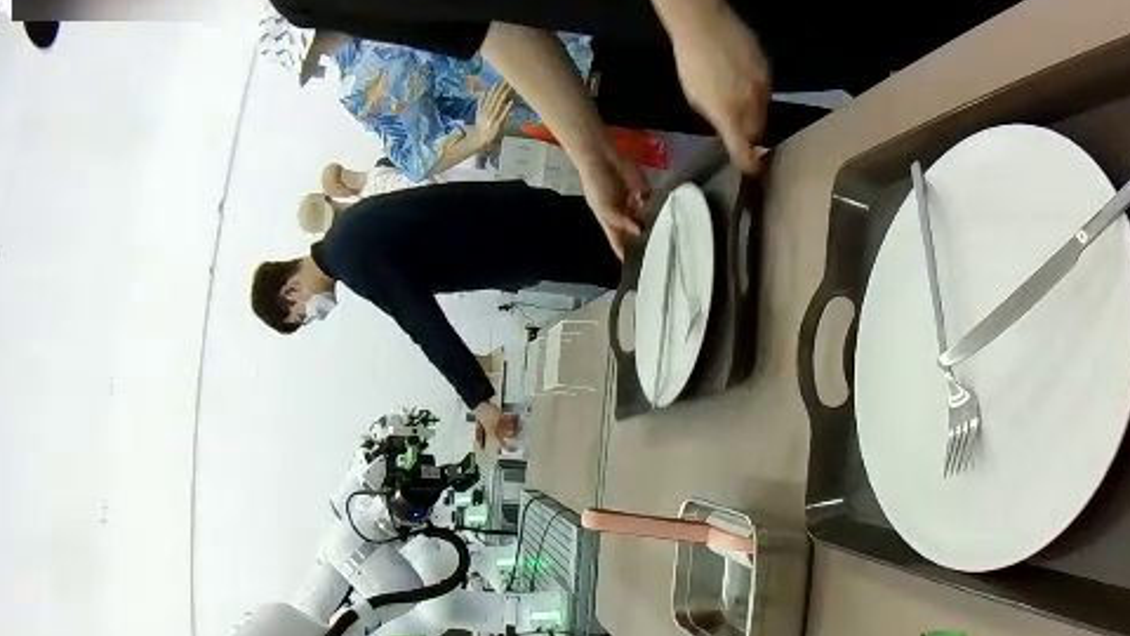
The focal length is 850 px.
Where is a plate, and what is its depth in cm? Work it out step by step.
Pixel: (679, 297)
Endpoints: (660, 407), (687, 185)
Span in pixels = sqrt((687 - 660)^2 + (407 - 185)^2) = 224 px
Physical span: about 26.6 cm
Depth = focal length * physical span / span in pixels = 850 * 26.6 / 224 = 100.9 cm
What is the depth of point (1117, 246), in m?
0.374
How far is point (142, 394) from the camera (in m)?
4.040
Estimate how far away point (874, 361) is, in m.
0.582
